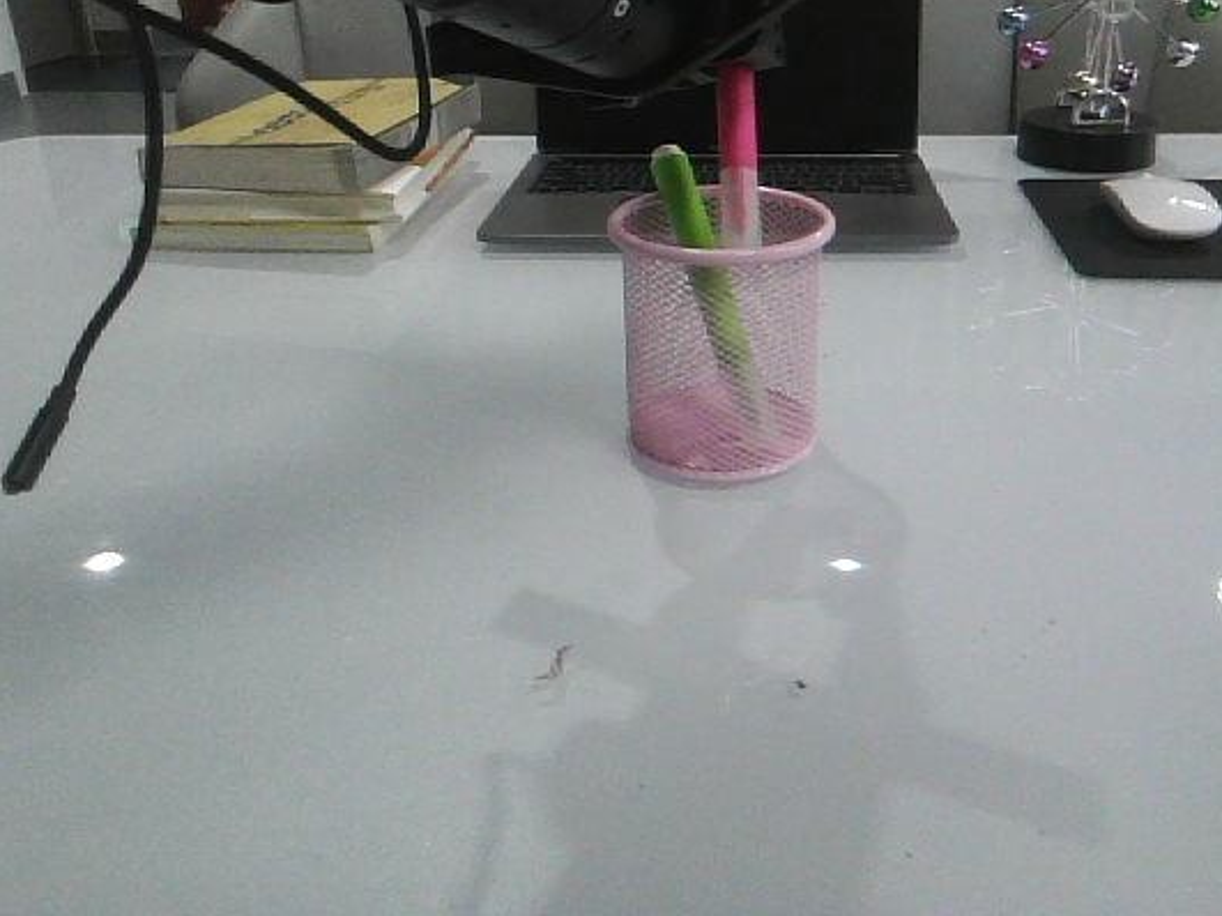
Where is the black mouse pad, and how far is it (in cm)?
(1096, 229), 73.8 cm
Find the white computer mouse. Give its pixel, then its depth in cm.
(1161, 208), 70.6 cm
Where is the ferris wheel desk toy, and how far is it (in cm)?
(1073, 35), 112.0 cm
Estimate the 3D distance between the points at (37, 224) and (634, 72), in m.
0.434
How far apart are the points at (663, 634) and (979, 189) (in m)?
0.562
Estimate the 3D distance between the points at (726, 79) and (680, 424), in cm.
13.8
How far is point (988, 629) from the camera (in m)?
0.374
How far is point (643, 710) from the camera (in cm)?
34.0
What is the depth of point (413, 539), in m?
0.422
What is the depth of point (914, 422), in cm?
50.6
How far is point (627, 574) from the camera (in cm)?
40.3
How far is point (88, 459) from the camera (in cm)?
47.8
